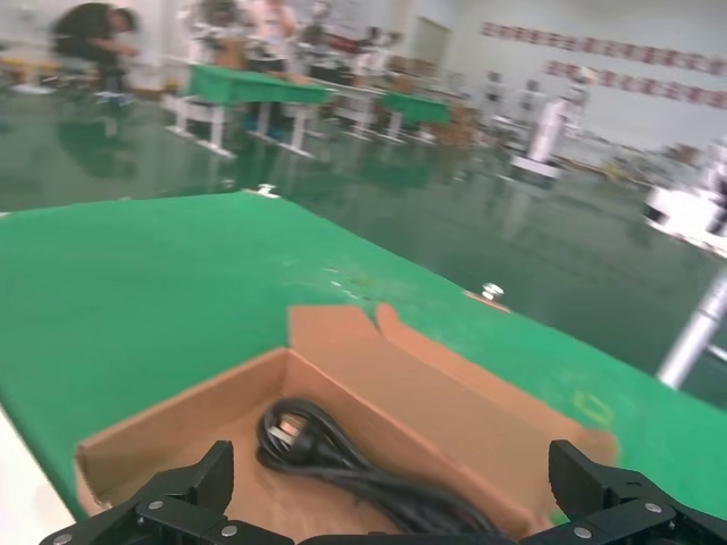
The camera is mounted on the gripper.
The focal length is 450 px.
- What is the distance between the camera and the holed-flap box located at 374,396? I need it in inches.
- 15in
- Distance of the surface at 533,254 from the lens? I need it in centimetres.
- 306cm
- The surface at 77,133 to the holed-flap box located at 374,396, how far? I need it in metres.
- 4.14m
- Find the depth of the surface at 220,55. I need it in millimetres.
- 4289mm
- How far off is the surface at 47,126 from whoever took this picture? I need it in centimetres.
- 347cm
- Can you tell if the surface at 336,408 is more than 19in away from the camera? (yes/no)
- no
